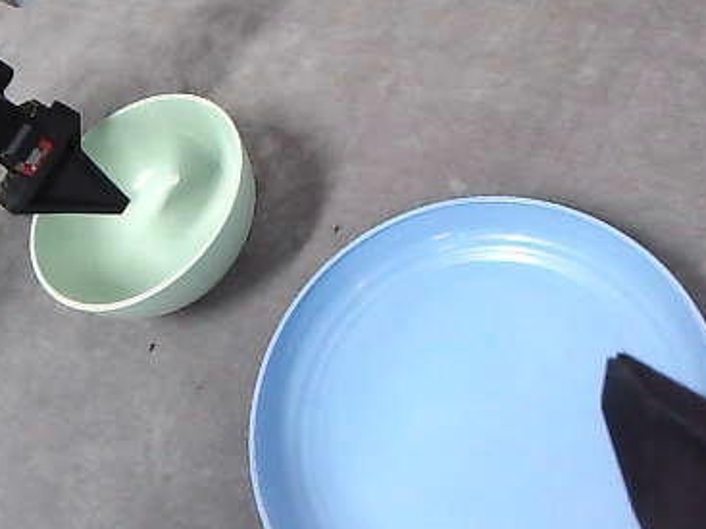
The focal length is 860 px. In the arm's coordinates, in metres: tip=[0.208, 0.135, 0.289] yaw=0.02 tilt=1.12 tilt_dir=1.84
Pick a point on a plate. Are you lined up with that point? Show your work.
Plate: at (491, 420)
Going straight down, the gripper lands: below the picture
Gap right in the picture ~ -0.031 m
Gap up in the picture ~ 0.102 m
Picture right, in the arm's axes = (cos(yaw), sin(yaw)) = (cos(0.02), sin(0.02)) = (1.000, 0.020)
Picture up, in the arm's axes = (-sin(yaw), cos(yaw)) = (-0.020, 1.000)
Move = gap right * picture right + gap up * picture up = -0.031 * (1.000, 0.020) + 0.102 * (-0.020, 1.000) = (-0.033, 0.101) m
Target = tip + move = (0.208, 0.135) + (-0.033, 0.101) = (0.175, 0.236) m
Distance to move = sqrt((-0.033)**2 + 0.101**2) = 0.106 m
Lined up (within 0.02 m)? 0.106 >= 0.02, so no
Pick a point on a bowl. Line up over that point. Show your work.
Bowl: at (176, 218)
Going straight down, the gripper lands: below the picture
Gap right in the picture ~ -0.193 m
Gap up in the picture ~ 0.252 m
Picture right, in the arm's axes = (cos(yaw), sin(yaw)) = (cos(0.02), sin(0.02)) = (1.000, 0.020)
Picture up, in the arm's axes = (-sin(yaw), cos(yaw)) = (-0.020, 1.000)
Move = gap right * picture right + gap up * picture up = -0.193 * (1.000, 0.020) + 0.252 * (-0.020, 1.000) = (-0.198, 0.248) m
Target = tip + move = (0.208, 0.135) + (-0.198, 0.248) = (0.010, 0.383) m
Distance to move = sqrt((-0.198)**2 + 0.248**2) = 0.317 m
Lined up to begin with (within 0.02 m)? 0.317 >= 0.02, so no
